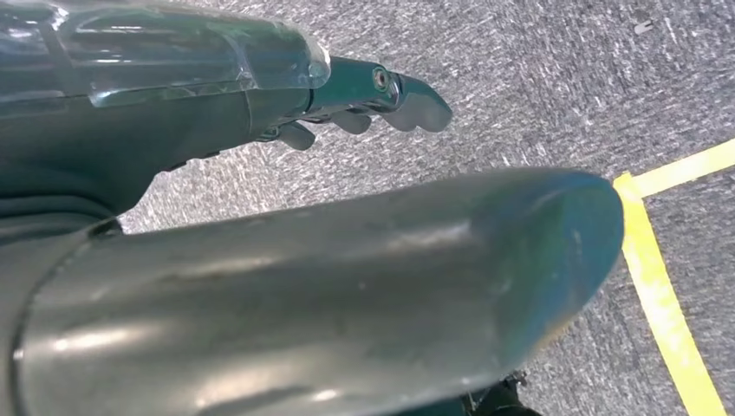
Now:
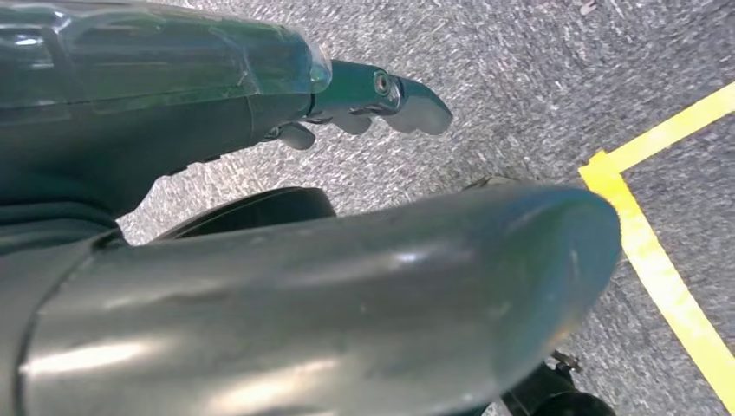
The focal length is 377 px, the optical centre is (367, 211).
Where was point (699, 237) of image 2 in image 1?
[706, 272]
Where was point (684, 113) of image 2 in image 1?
[715, 149]
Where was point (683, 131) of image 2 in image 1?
[712, 166]
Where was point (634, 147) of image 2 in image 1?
[660, 175]
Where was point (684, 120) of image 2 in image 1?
[714, 157]
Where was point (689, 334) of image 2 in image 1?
[678, 362]
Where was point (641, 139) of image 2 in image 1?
[669, 167]
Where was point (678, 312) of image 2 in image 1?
[671, 340]
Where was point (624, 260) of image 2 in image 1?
[629, 283]
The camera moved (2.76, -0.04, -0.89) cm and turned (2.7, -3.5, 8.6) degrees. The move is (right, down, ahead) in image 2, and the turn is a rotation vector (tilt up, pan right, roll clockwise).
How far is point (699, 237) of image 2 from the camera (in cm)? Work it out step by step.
In image 1: (706, 272)
Lens distortion: small
Without the rotation = (706, 272) rotated by (-2.7, 3.5, -8.6) degrees = (759, 238)
Shift in x = 759 - 699 = 60 px
Pixels from centre = 759 - 367 = 392 px
Depth = (focal length * move right - pixels from centre * move ahead) / shift = (377 * 2.76 - 392 * (-0.89)) / 60 = (1040.52 - (-348.88)) / 60 = 1389.4 / 60 = 23.2 cm
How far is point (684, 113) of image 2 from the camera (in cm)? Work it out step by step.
In image 1: (715, 149)
Lens distortion: small
Without the rotation = (715, 149) rotated by (-2.7, 3.5, -8.6) degrees = (743, 108)
Shift in x = 743 - 684 = 59 px
Pixels from centre = 743 - 367 = 376 px
Depth = (focal length * move right - pixels from centre * move ahead) / shift = (377 * 2.76 - 376 * (-0.89)) / 59 = (1040.52 - (-334.64)) / 59 = 1375.16 / 59 = 23.3 cm
